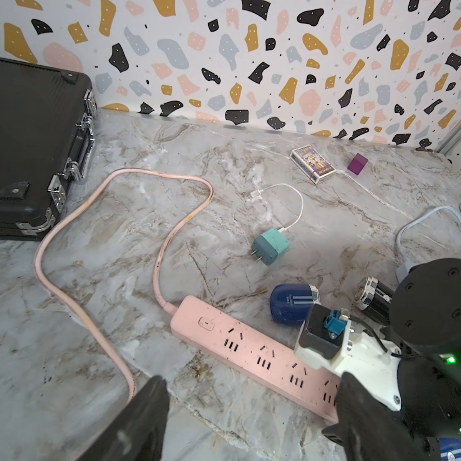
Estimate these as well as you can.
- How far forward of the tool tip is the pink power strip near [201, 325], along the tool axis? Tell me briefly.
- Close to 16.1 cm.
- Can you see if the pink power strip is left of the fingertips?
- yes
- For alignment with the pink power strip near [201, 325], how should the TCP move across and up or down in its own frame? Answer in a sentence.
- Move 5.8 cm to the left and 12.9 cm down.
